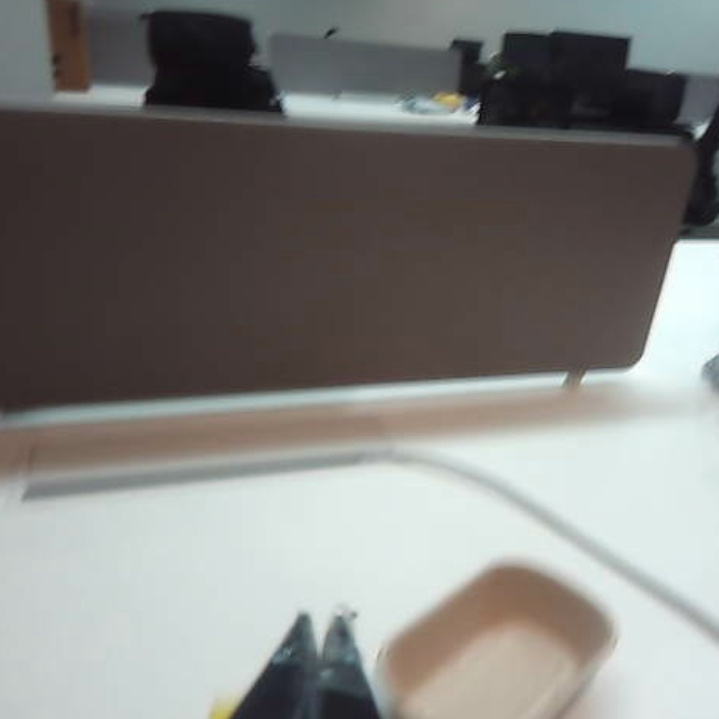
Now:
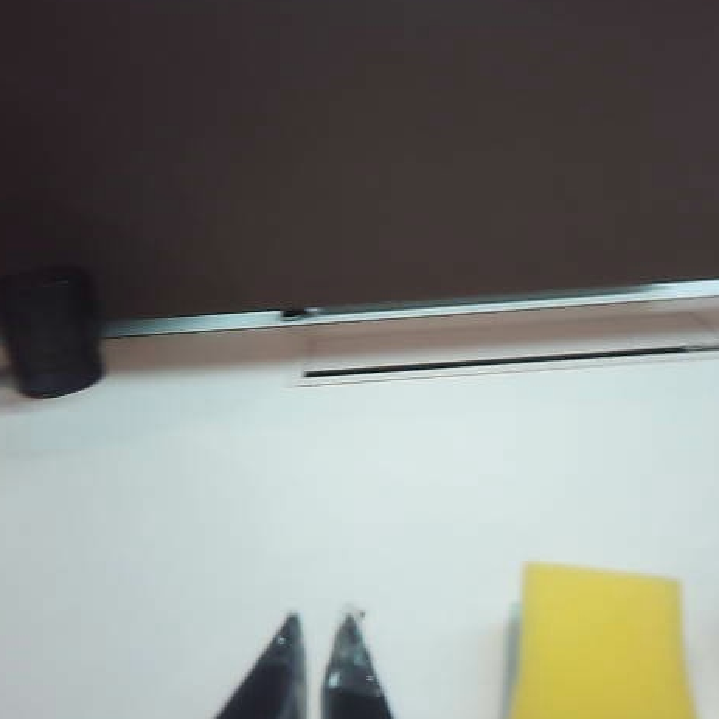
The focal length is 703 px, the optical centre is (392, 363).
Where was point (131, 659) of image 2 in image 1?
out of view
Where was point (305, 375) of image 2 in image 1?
[25, 489]
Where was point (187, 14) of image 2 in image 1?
out of view
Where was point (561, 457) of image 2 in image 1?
[250, 582]
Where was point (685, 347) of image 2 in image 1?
[364, 456]
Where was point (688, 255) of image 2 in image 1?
[373, 370]
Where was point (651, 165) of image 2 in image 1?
[344, 302]
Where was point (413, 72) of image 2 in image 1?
[138, 215]
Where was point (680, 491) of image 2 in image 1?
[334, 612]
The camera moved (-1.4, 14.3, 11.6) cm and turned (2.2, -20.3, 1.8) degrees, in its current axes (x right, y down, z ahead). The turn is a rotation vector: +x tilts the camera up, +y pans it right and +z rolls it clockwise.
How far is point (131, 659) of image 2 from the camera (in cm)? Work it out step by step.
Match in image 1: out of view, so can't triangulate
Estimated depth: about 33.2 cm
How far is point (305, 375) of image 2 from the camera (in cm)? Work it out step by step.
Match in image 1: (25, 489)
Lens distortion: small
Corrected for the turn = (25, 489) rotated by (-2.2, 20.3, -1.8) degrees = (305, 509)
Parallax in y = 509 - 375 = 134 px
Pixels from centre = 509 - 363 = 146 px
Depth = (focal length * move down - pixels from centre * move ahead) / parallax = (703 * 14.3 - 146 * 11.6) / 134 = (10052.9 - 1693.6) / 134 = 8359.3 / 134 = 62.4 cm
